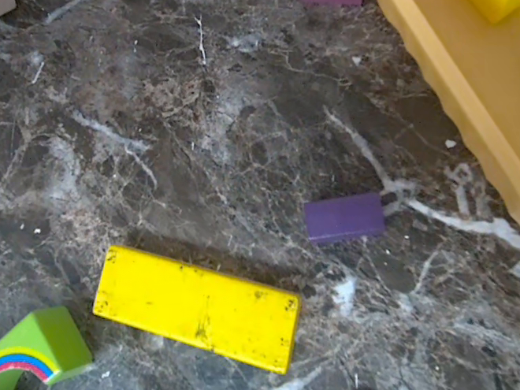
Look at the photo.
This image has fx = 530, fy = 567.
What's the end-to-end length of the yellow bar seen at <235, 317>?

approx. 8.9 centimeters

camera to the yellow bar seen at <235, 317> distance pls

approx. 22.5 centimeters

